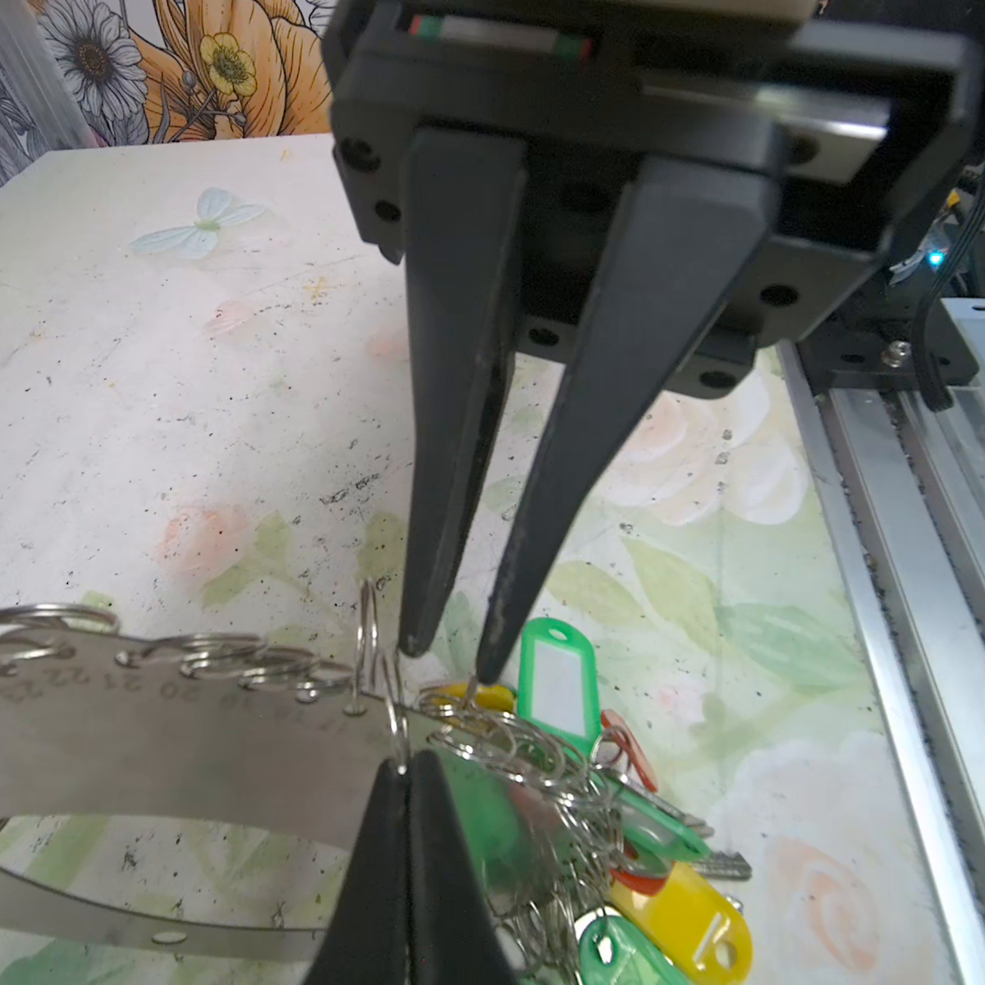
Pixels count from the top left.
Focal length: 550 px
How far left or right of the fingertips is the yellow tag at pixel (685, 918)? Round it.
right by 8 cm
In the gripper frame, where vertically is the yellow tag at pixel (685, 918) compared with the gripper's line of pointing? Round it.
down by 9 cm
How far in the gripper's pointing direction does the yellow tag at pixel (685, 918) lie beyond the fingertips? Round it.
3 cm
